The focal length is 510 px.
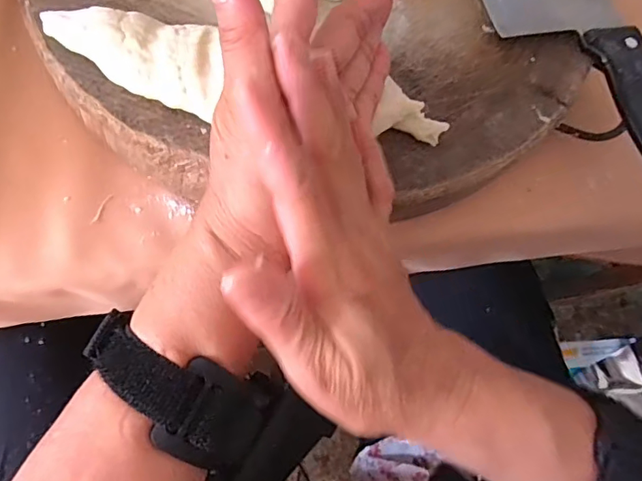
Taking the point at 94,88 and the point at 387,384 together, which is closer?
the point at 387,384

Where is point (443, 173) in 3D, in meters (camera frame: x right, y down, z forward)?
(0.062, -0.036, 0.273)

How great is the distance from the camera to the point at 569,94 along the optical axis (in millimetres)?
303

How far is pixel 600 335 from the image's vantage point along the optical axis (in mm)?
1098

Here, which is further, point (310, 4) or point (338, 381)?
point (310, 4)

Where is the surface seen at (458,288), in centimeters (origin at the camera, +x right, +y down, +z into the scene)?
(10.2, 3.5, 41.0)

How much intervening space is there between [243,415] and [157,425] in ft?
0.148

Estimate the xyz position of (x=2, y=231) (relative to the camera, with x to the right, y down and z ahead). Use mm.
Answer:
(-171, -5, 254)

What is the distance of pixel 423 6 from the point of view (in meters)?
0.306

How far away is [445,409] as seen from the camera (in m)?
0.211

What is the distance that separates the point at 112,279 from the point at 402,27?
0.218m

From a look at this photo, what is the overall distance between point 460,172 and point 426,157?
0.063 feet

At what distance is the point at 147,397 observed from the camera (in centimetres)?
18.7

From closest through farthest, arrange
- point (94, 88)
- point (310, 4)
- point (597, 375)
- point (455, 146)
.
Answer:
point (310, 4)
point (94, 88)
point (455, 146)
point (597, 375)

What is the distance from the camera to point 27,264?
0.831ft

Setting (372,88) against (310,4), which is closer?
(310,4)

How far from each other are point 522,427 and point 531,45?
21.3 cm

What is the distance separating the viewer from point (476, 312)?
0.408m

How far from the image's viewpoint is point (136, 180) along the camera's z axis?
276 mm

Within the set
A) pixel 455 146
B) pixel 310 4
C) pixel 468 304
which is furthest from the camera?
pixel 468 304

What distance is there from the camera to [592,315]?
1.109m

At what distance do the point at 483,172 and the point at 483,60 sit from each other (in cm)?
7.1

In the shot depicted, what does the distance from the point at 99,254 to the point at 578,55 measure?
0.297 meters
